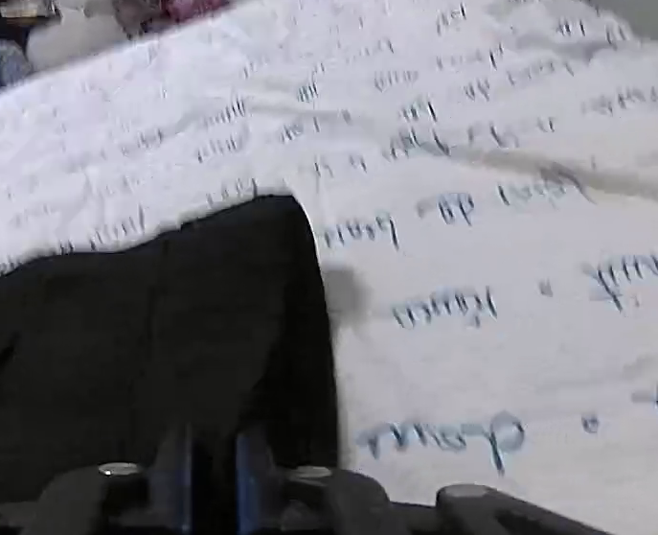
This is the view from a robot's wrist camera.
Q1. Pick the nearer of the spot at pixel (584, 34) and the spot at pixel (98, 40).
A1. spot at pixel (584, 34)

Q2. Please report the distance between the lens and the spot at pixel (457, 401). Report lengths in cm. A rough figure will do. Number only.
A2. 20

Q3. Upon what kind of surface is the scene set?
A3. A white cloth with handwriting-like print

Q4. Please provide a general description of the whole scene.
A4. A piece of black fabric lies at the left on a large white cloth covered with rows of dark, script-like lettering. Parts of a dark gripper are visible along the bottom edge. Several blurred items appear in the upper left corner.

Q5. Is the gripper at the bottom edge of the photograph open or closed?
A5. The gripper appears to be nearly closed, with only a narrow gap between its fingers.

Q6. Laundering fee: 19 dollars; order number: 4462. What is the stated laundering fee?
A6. The stated laundering fee is 19 dollars.

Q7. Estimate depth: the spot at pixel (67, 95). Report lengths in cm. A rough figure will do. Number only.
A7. 70

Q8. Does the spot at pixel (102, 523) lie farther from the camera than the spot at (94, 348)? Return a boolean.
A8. False

